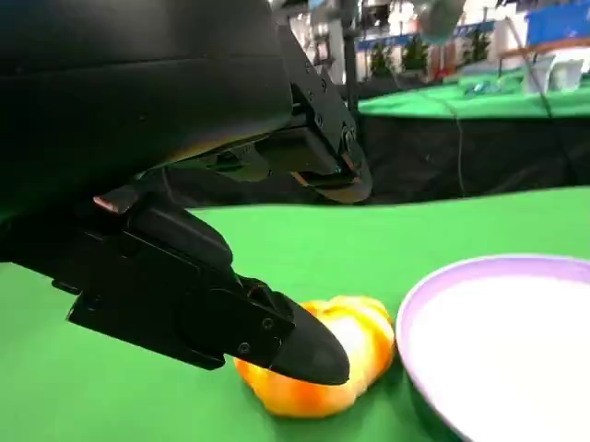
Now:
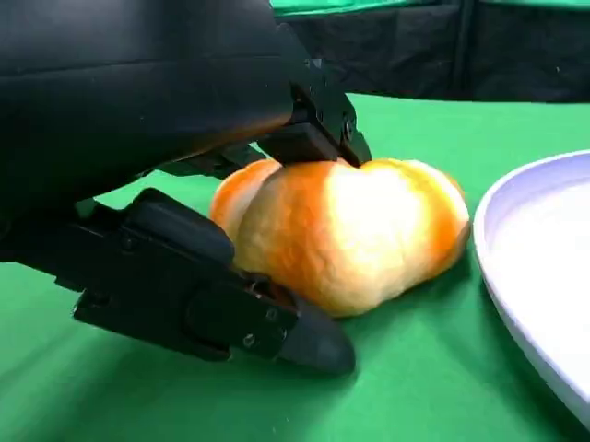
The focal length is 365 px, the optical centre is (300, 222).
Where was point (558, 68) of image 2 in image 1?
[427, 157]
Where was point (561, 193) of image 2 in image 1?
[440, 293]
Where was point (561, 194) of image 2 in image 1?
[440, 294]
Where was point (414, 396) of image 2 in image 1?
out of view
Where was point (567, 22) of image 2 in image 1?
[425, 126]
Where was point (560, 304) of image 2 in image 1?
[448, 370]
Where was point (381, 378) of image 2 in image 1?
out of view
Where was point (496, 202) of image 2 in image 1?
[404, 312]
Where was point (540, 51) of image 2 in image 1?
[412, 146]
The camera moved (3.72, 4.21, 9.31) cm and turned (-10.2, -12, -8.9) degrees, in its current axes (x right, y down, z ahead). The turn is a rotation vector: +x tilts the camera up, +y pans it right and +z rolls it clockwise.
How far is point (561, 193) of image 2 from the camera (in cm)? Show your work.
In image 1: (440, 293)
Lens distortion: small
Without the rotation = (440, 293) rotated by (10.2, 12, 8.9) degrees = (522, 260)
Disparity in y = 260 - 193 = 67 px
Pixels from centre = 260 - 222 = 38 px
Depth = (focal length * move down - pixels from centre * move ahead) / disparity = (365 * 4.21 - 38 * 9.31) / 67 = (1536.65 - 353.78) / 67 = 1182.87 / 67 = 17.7 cm
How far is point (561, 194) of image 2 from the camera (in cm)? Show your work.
In image 1: (440, 294)
Lens distortion: small
Without the rotation = (440, 294) rotated by (10.2, 12, 8.9) degrees = (522, 261)
Disparity in y = 261 - 194 = 67 px
Pixels from centre = 261 - 222 = 39 px
Depth = (focal length * move down - pixels from centre * move ahead) / disparity = (365 * 4.21 - 39 * 9.31) / 67 = (1536.65 - 363.09) / 67 = 1173.56 / 67 = 17.5 cm
